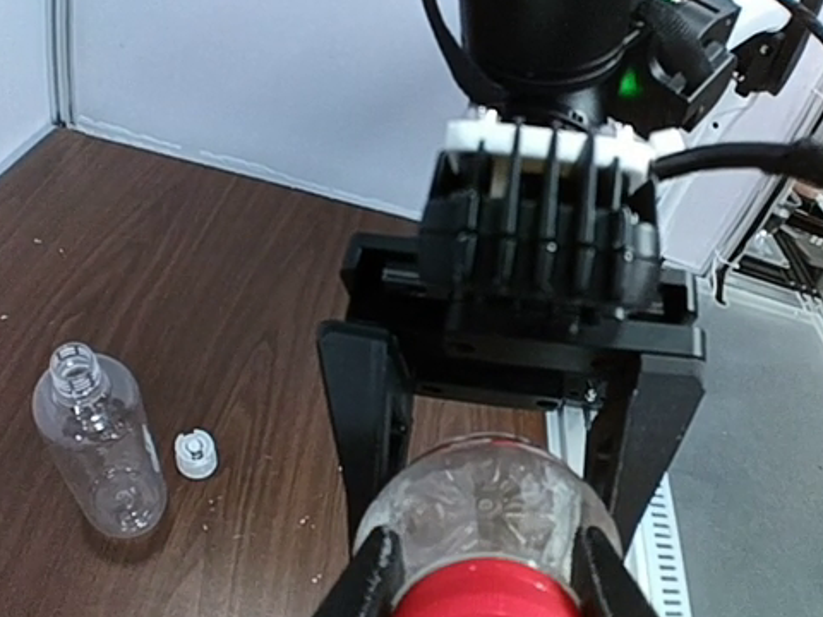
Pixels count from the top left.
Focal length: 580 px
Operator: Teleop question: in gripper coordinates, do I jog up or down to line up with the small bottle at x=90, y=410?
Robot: Down.
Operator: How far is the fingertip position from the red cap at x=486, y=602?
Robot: 1.1 inches.
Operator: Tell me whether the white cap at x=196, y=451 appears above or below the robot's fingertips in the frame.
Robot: Above.
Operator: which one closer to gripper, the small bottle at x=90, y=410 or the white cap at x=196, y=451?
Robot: The small bottle.
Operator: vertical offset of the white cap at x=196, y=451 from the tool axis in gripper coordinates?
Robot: Down 8.2 inches.
